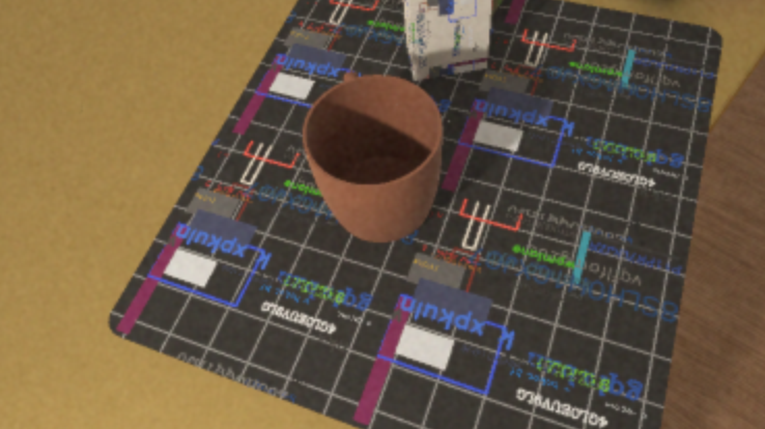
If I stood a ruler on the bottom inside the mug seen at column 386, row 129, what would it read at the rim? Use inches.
About 3.1 inches
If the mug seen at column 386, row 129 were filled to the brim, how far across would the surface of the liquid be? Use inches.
About 3.2 inches
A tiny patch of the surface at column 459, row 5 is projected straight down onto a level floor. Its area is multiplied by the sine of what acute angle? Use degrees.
About 0°
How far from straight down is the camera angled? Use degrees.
About 30°
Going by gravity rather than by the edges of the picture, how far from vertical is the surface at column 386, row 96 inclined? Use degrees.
About 1°
